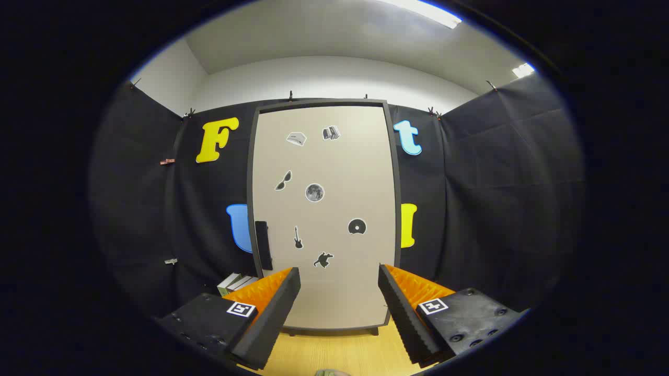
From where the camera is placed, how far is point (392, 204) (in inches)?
15.16

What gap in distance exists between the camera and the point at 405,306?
2.94 inches

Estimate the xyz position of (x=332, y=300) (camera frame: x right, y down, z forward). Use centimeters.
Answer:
(-1.9, 32.8, 38.3)

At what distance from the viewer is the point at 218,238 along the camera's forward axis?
745mm

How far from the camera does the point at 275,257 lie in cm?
38.2

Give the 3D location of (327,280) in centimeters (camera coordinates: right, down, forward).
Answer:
(-2.8, 25.0, 38.4)

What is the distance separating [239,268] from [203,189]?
1.785 feet

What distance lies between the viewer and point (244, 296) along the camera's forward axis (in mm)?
82

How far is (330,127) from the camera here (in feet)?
1.316

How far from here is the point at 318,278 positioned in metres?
0.384

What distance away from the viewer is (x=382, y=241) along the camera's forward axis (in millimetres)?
384

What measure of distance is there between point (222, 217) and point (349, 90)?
1168mm

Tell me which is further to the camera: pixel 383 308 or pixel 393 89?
pixel 393 89

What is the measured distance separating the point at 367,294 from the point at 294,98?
3.690 feet

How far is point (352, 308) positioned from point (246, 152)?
937 mm

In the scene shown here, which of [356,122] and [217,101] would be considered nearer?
[356,122]

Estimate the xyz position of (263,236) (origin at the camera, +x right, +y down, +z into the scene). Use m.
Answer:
(-0.183, 0.116, 0.378)

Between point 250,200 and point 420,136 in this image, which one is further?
point 420,136

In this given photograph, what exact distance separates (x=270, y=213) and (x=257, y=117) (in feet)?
1.033

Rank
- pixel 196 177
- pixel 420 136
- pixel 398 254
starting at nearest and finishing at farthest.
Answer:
pixel 398 254
pixel 196 177
pixel 420 136

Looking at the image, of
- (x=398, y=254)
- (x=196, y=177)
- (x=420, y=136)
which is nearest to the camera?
(x=398, y=254)

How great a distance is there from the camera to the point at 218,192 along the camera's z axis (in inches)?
30.15

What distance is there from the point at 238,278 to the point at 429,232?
1.063 m
